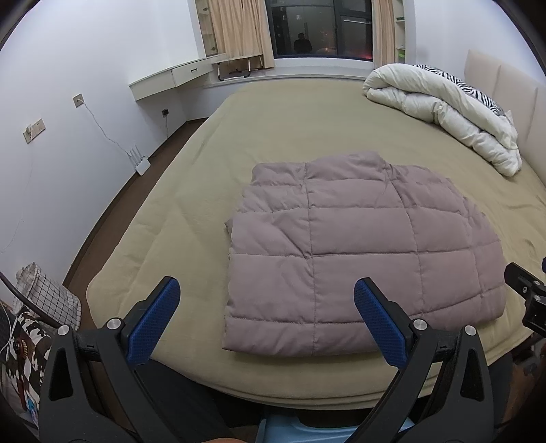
am i right that the spot at pixel (338, 101) is further from camera than the olive-tan bed sheet at pixel (273, 130)
A: Yes B: No
A
Need depth of the spot at pixel (155, 331) from the camera.
A: 0.046 m B: 0.185 m C: 0.116 m D: 0.073 m
D
please estimate depth for the spot at pixel (299, 99)
A: 0.431 m B: 0.886 m C: 0.210 m D: 1.821 m
B
Guess how far the spot at pixel (195, 251) is from the lens.
A: 0.520 m B: 0.328 m
B
Order the spot at pixel (137, 256) and the spot at pixel (104, 109) by distance to the camera: which is closest?
A: the spot at pixel (137, 256) B: the spot at pixel (104, 109)
A
